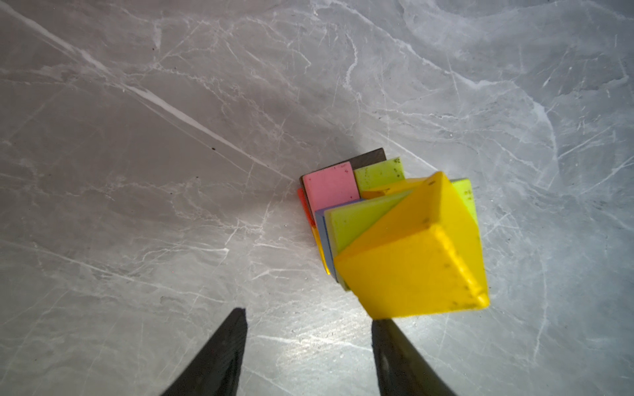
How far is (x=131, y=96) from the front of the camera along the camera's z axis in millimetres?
159

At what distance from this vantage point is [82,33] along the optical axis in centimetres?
15.5

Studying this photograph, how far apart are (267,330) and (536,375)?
245 millimetres

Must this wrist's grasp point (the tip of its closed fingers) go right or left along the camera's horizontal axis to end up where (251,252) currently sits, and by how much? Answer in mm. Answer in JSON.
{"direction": "left", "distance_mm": 43}

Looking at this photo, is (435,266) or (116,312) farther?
(116,312)

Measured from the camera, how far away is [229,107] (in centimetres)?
16.7

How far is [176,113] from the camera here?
0.535ft

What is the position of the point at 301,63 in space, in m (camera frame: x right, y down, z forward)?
(-0.006, -0.095, 0.174)

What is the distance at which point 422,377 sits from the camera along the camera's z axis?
0.060 m

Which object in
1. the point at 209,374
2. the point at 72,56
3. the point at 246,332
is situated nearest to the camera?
the point at 209,374

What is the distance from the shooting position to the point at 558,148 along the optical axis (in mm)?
202

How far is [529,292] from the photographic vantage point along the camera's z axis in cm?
19.9

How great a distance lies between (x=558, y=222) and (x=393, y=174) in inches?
7.60

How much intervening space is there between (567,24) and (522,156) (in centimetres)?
12.2

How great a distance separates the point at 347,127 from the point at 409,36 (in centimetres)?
9.0

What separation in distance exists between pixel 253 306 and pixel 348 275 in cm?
11.7

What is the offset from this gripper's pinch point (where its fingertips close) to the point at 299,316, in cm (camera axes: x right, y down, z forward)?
(-0.7, 3.8, 8.0)

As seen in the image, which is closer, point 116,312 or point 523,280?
point 116,312

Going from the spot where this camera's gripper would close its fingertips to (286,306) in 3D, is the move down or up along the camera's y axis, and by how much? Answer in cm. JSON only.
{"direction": "down", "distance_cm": 3.1}

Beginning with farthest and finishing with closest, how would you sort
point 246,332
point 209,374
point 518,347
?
point 518,347 → point 246,332 → point 209,374

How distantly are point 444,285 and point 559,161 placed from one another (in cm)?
23.9

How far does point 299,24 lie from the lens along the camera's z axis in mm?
173

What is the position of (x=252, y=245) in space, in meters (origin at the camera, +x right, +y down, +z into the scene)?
(-0.043, 0.036, 0.170)

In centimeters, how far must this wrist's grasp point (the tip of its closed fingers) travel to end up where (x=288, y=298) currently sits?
8.4

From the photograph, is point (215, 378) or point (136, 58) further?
point (136, 58)

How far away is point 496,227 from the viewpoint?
195 mm

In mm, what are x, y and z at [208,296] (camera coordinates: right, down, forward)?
(-75, 71, 166)
